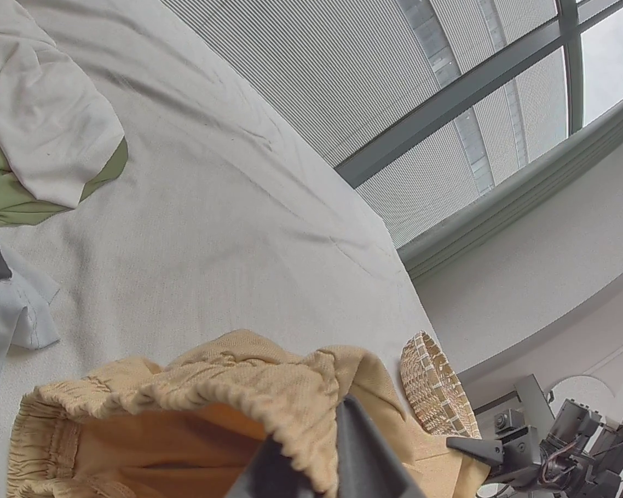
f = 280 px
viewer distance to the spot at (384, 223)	68.6 inches
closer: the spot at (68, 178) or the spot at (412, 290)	the spot at (68, 178)
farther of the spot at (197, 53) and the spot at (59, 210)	the spot at (197, 53)
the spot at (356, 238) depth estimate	35.2 inches
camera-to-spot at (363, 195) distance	61.2 inches
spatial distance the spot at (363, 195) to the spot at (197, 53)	43.6 inches
